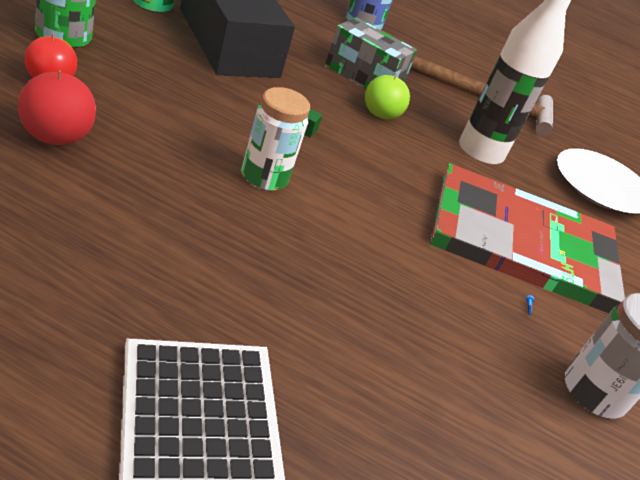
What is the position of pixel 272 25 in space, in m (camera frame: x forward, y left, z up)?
(1.058, 0.068, 0.309)

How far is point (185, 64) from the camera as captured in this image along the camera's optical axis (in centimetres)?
107.8

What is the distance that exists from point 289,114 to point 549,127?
571 mm

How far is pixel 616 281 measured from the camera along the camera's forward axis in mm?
929

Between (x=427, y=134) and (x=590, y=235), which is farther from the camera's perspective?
(x=427, y=134)

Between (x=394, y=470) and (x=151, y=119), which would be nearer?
(x=394, y=470)

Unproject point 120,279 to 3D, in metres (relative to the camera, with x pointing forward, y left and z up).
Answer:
(0.727, 0.197, -0.039)

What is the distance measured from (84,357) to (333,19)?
0.902 m

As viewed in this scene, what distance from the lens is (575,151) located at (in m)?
1.180

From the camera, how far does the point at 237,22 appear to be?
1.032 m

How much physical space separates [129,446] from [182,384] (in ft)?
0.241

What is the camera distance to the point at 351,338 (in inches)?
29.73

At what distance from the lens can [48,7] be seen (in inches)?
38.39

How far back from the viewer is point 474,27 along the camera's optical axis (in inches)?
60.15

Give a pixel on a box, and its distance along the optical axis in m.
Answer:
(368, 53), 1.150 m

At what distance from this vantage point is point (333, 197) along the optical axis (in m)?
0.932

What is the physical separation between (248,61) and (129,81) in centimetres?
18.1

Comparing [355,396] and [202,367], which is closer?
[202,367]
